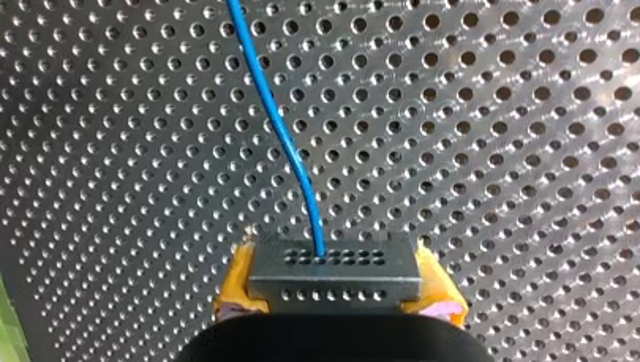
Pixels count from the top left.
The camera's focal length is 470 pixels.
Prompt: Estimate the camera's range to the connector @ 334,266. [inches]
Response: 4 in

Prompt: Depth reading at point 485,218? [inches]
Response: 12 in

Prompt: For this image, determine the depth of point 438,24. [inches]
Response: 10 in

